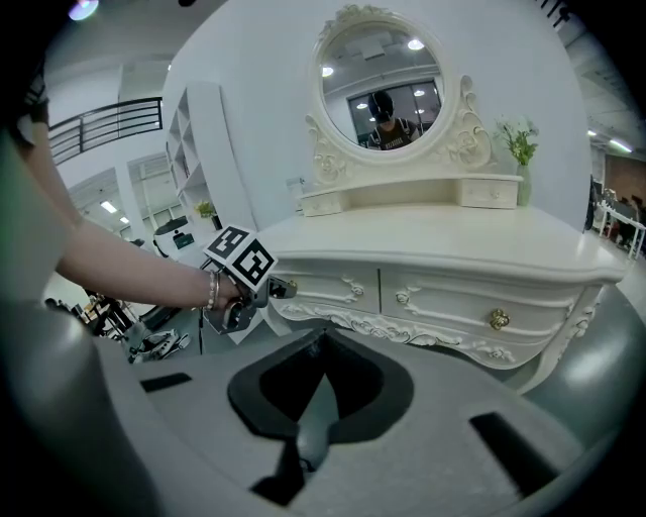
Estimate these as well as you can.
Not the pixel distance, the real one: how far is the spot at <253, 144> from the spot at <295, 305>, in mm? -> 932
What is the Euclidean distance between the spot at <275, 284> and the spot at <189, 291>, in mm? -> 139
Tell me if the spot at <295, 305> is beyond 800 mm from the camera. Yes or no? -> No
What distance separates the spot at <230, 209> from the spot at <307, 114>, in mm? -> 754
